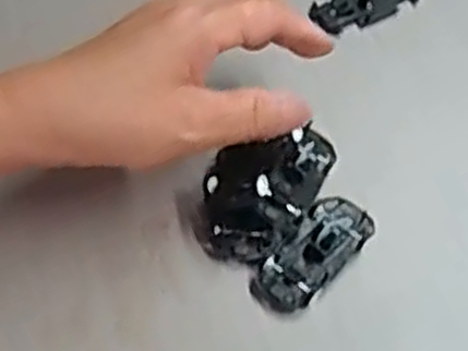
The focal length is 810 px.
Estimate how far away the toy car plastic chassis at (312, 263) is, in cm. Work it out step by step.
Opposite edges: (358, 206), (263, 308)
Actual size ~ 6.4 cm
Size in pixels = sqrt((358 - 263)**2 + (308 - 206)**2) = 139 px
Distance from the camera = focal length * actual size / size in pixels = 810 * 6.4 / 139 = 37.3 cm
